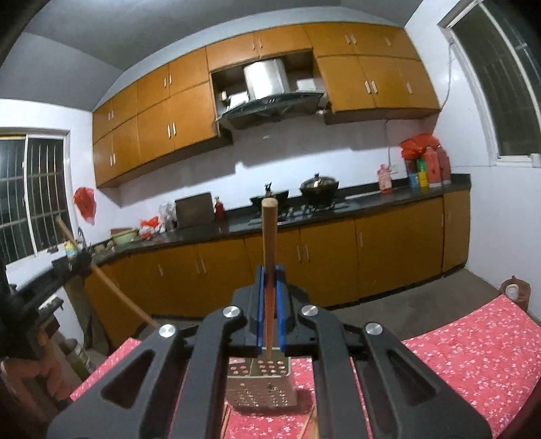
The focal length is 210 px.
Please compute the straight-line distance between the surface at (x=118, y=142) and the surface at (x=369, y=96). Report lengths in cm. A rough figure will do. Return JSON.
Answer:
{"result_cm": 239}
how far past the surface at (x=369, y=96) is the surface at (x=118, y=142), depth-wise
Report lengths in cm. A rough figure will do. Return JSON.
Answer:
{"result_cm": 30}
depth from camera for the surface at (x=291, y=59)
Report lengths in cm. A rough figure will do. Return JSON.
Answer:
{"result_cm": 143}
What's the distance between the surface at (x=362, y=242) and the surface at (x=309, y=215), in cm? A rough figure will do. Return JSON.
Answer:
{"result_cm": 42}
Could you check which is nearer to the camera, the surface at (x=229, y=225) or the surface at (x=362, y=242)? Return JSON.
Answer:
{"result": "surface at (x=362, y=242)"}
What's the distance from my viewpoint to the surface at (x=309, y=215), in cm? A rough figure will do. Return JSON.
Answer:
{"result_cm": 140}
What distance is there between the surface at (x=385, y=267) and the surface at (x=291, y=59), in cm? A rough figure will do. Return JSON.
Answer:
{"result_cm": 190}
